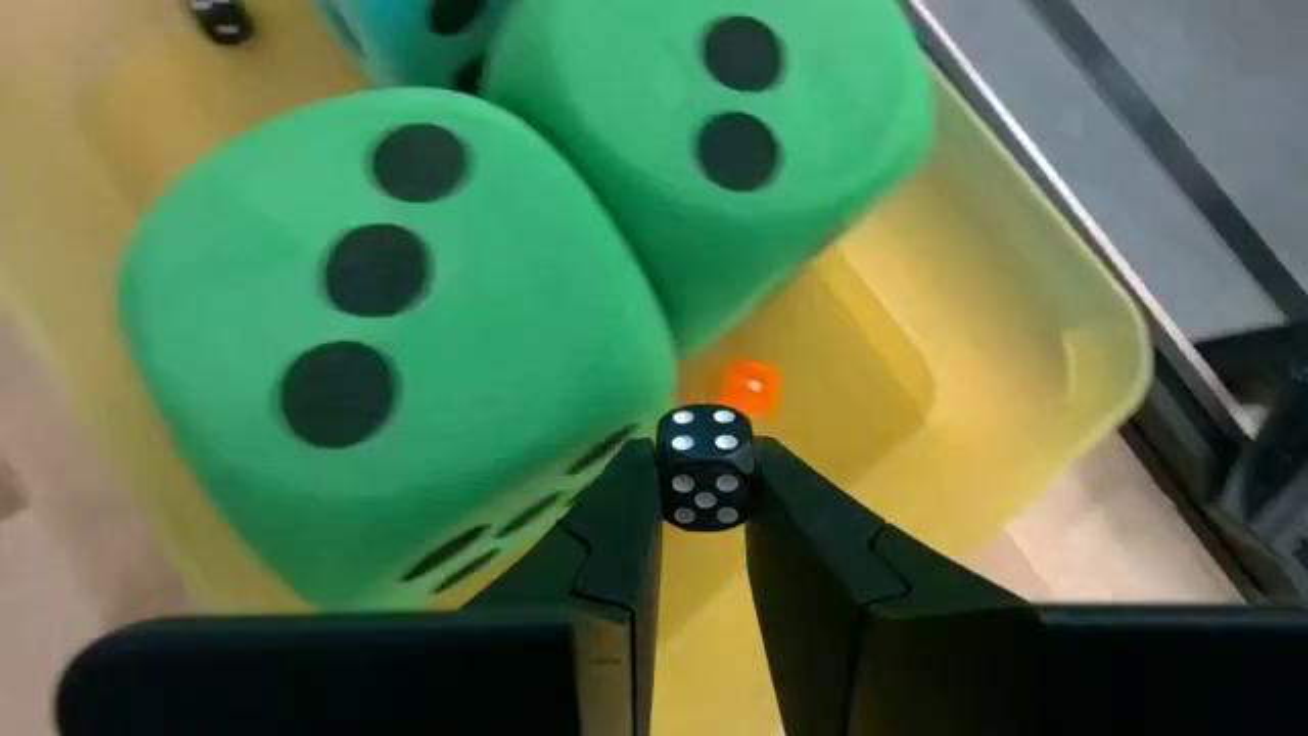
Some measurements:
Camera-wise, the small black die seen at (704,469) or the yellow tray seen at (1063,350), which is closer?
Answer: The small black die
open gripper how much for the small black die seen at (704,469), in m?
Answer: Around 0.014 meters
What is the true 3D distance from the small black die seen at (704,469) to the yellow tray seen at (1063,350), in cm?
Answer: Around 17.8 centimeters
